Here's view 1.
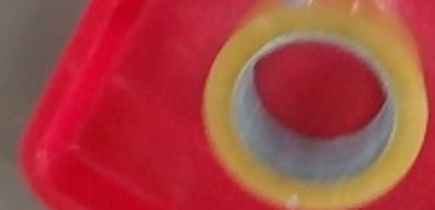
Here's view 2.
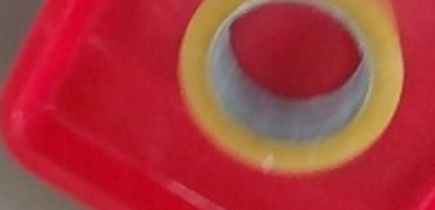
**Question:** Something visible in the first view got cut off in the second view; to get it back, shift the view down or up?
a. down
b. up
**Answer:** b

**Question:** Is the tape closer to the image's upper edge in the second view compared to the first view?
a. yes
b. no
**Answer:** a

